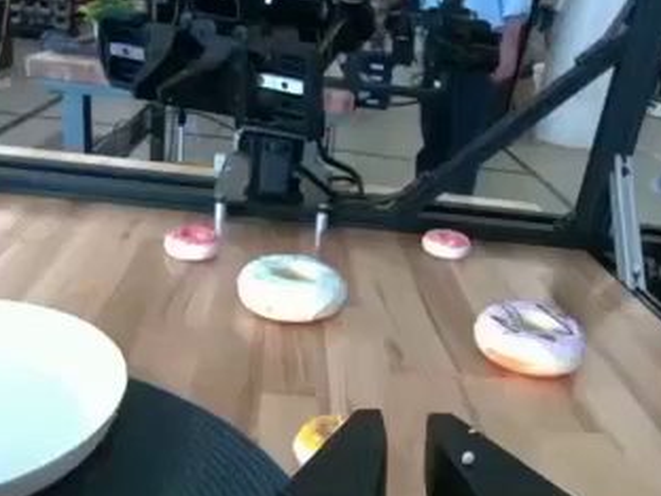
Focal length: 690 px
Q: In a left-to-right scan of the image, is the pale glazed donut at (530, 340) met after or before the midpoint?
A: after
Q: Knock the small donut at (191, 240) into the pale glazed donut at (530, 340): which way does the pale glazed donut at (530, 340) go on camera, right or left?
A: right
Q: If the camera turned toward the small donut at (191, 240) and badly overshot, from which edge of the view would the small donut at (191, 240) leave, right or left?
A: right
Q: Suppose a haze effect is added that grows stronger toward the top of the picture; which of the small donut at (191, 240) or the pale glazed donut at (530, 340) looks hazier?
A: the small donut
